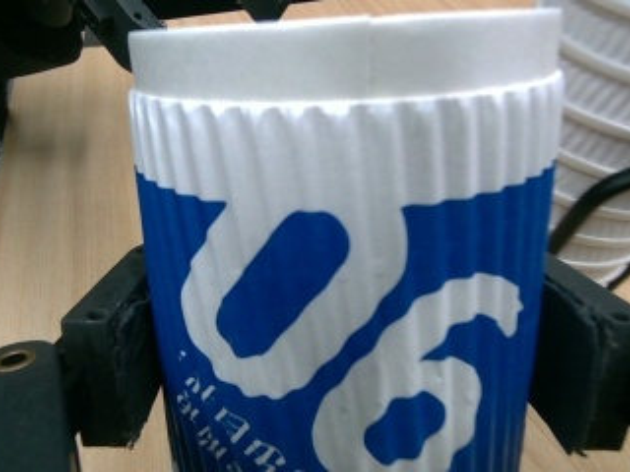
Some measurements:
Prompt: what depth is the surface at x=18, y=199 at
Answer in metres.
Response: 0.276

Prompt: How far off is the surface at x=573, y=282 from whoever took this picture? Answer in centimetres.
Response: 7.6

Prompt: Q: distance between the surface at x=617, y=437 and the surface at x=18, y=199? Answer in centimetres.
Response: 32.7

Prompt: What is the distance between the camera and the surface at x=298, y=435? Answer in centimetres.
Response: 5.8

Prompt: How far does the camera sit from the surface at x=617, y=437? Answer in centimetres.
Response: 7.1

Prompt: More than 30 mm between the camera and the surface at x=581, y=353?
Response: yes

